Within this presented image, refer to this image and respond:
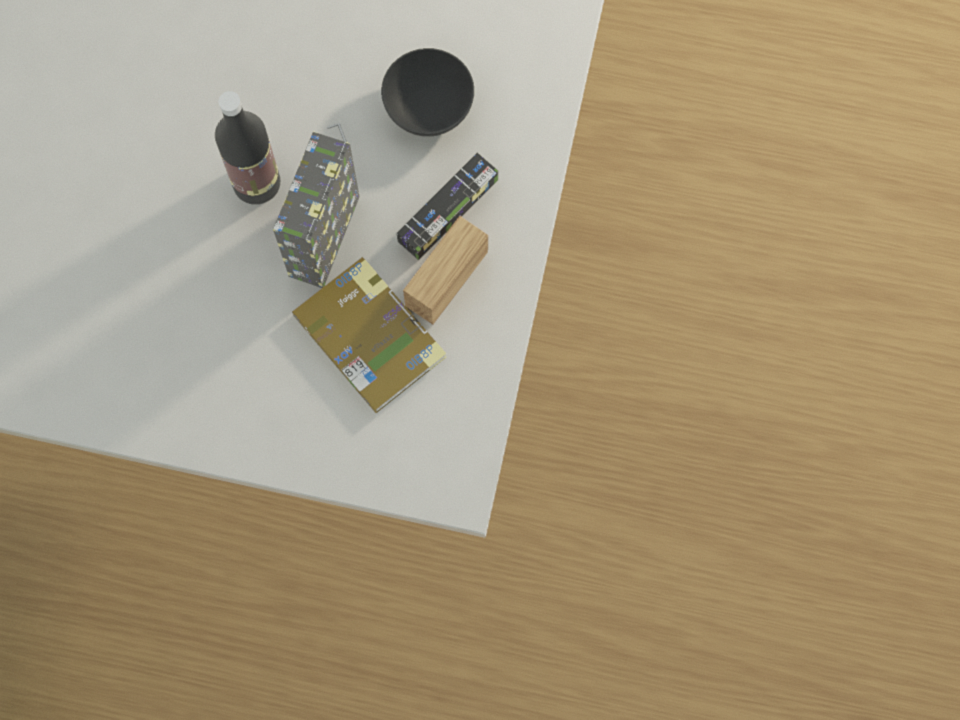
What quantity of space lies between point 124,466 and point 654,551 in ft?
3.53

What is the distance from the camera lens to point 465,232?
2.53 meters

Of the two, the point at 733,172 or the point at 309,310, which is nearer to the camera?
the point at 309,310

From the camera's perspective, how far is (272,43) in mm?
2705

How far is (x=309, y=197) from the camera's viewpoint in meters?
2.41

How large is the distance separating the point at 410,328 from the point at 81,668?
1.18 metres

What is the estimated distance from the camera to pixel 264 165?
2511mm

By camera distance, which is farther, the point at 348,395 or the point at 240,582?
the point at 240,582

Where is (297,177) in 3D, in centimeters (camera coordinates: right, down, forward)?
(-26.2, -26.2, 241.5)

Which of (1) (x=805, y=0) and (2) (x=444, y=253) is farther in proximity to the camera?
(1) (x=805, y=0)

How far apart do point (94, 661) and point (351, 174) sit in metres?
1.28

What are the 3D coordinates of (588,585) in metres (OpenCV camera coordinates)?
(0.214, 0.445, 3.323)

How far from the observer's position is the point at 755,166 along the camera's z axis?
3.57m

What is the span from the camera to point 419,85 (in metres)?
2.68

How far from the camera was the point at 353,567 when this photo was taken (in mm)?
3332

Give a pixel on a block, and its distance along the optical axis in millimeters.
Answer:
(446, 270), 2517 millimeters

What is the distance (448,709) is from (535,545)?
1.190 feet

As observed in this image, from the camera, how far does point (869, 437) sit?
11.175ft
